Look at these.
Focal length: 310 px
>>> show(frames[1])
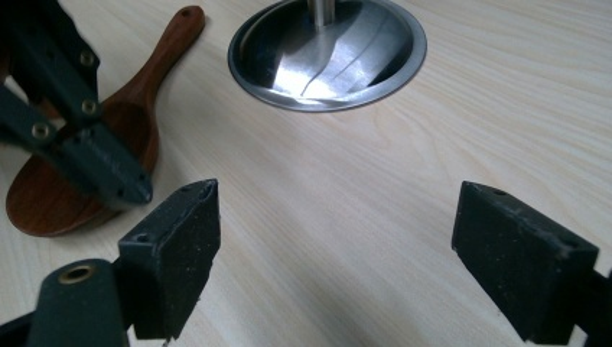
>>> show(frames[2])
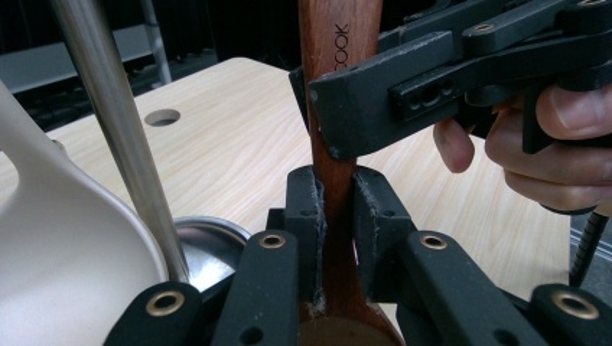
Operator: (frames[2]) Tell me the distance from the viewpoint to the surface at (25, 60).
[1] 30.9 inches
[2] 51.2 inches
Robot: [2]
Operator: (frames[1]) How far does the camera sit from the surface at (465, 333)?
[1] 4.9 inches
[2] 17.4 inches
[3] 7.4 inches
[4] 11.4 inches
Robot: [1]
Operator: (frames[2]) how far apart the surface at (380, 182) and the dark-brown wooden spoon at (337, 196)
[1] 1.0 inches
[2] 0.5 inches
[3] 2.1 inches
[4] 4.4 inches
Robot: [2]
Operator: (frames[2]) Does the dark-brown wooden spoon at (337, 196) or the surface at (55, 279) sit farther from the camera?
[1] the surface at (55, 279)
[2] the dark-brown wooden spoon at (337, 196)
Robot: [1]
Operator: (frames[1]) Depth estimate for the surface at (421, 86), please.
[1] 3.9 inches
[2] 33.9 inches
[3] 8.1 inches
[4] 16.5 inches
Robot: [3]
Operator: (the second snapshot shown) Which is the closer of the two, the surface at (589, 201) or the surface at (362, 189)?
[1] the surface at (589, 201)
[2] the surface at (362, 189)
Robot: [2]
